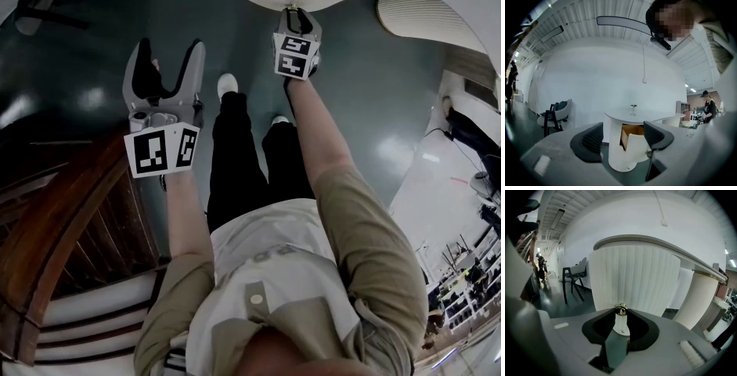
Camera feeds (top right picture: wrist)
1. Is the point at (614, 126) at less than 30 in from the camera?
Yep
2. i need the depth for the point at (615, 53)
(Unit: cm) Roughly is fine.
About 103 cm
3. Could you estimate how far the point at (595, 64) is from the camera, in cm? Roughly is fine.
About 93 cm
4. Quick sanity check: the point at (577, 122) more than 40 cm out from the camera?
Yep
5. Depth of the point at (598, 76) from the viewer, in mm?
About 907 mm
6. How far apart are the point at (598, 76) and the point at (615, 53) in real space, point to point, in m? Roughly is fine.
About 0.64 m
